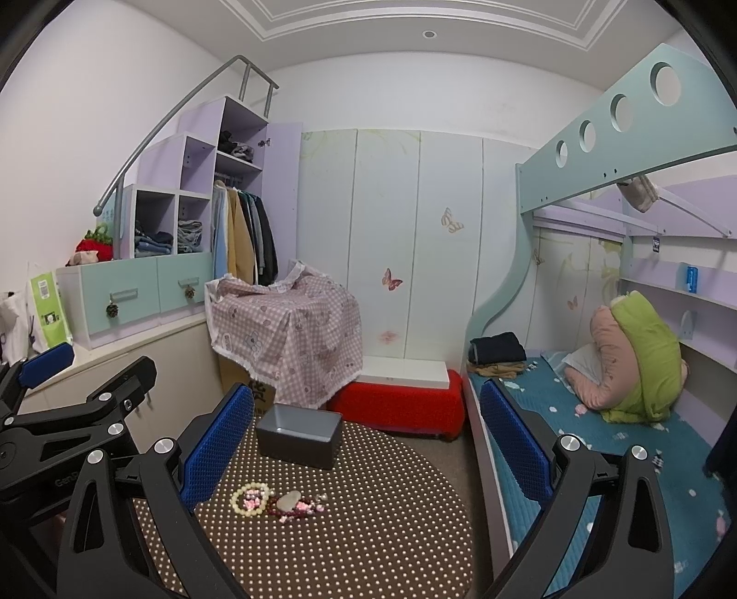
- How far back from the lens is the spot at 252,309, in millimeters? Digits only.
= 1143
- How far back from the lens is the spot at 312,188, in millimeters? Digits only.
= 1759
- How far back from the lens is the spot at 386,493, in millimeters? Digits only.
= 393
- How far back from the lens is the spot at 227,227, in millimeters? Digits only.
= 1322
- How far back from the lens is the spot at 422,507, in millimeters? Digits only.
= 355
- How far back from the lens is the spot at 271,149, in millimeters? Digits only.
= 1663
